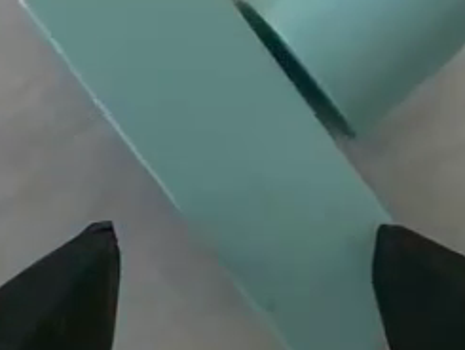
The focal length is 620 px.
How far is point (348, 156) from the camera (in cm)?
12.0
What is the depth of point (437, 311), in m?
0.083
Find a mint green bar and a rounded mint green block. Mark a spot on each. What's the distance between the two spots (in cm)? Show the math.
Mint green bar: pixel (135, 14), depth ~ 10.2 cm
Rounded mint green block: pixel (363, 4), depth ~ 10.2 cm
Offset across the image ~ 3.8 cm
Depth offset = 10.2 - 10.2 = 0.0 cm
Distance = sqrt(offset across the image**2 + depth offset**2) = sqrt(3.8**2 + 0.0**2) = 3.8 cm
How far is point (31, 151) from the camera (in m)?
0.121
